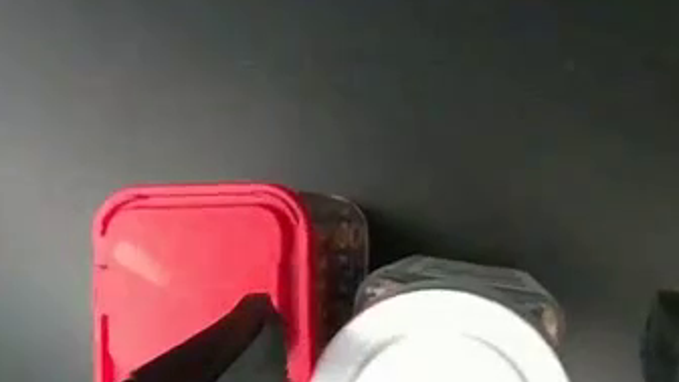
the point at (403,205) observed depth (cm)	21.3
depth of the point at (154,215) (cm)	14.0
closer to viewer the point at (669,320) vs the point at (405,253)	point at (669,320)
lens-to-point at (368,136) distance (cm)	21.7
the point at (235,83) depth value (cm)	22.8
